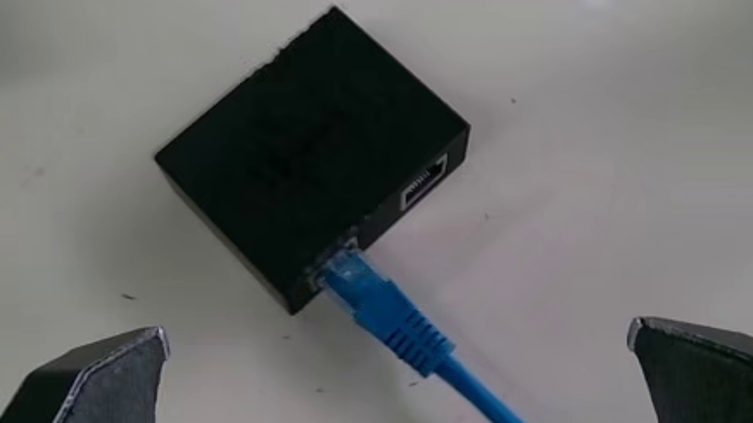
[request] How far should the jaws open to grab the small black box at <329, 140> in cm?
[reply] 5.7 cm
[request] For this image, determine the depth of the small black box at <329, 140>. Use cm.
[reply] 15.4 cm
